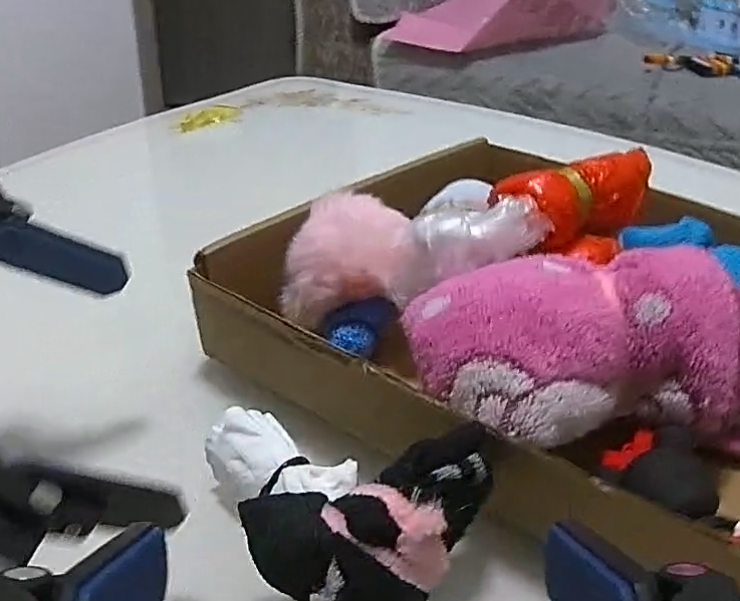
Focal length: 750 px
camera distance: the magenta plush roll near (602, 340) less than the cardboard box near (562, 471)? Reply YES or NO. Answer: NO.
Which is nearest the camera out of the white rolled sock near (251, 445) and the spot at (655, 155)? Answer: The white rolled sock near (251, 445) is in front.
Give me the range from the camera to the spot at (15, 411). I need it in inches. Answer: Estimated at 12.0 inches.
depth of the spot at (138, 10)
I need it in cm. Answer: Maybe 166.2 centimetres.
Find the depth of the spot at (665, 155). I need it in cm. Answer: Roughly 59.7 centimetres.
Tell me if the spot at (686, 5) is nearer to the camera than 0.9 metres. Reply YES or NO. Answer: NO.
